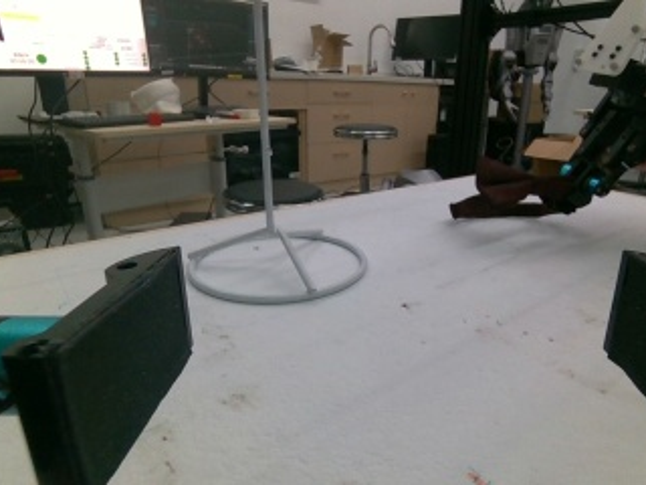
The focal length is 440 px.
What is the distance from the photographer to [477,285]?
0.311m

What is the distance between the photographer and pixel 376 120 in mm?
3216

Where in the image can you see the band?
[501,199]

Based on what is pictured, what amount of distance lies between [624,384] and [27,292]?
0.365 metres

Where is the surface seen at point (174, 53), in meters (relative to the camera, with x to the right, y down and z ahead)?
(-0.585, -0.749, 1.774)

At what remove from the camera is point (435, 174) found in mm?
2468

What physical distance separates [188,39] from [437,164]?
2120mm

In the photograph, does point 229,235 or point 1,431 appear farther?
point 229,235

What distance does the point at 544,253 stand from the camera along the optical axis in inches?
14.57

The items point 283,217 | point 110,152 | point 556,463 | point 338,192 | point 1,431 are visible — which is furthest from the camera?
point 338,192

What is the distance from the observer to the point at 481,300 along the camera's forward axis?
29.1 centimetres

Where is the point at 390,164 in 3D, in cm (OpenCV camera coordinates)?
(53.5, -61.1, 341.9)

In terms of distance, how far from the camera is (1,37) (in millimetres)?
1345

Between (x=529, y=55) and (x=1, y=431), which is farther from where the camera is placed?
(x=529, y=55)

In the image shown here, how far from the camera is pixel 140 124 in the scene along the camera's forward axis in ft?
4.722

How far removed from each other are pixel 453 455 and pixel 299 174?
9.543 feet

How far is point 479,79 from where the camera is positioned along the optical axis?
1471 millimetres

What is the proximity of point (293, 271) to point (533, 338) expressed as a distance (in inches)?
6.92
